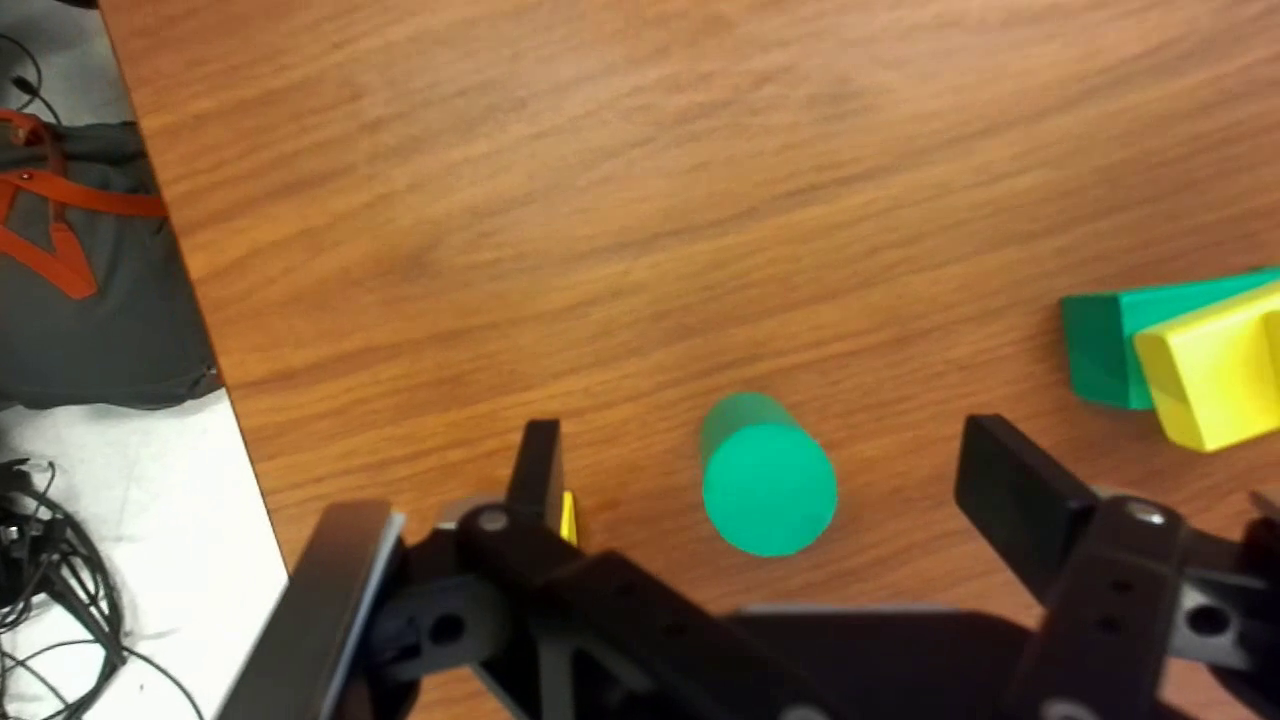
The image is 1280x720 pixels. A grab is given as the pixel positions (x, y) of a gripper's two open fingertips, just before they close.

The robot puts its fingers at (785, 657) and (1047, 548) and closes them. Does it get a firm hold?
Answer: No

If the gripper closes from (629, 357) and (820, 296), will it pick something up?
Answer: No

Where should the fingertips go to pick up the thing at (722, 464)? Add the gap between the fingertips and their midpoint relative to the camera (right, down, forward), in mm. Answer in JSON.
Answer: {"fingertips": [[665, 482], [857, 432]], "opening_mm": 51, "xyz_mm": [31, 25, 189]}

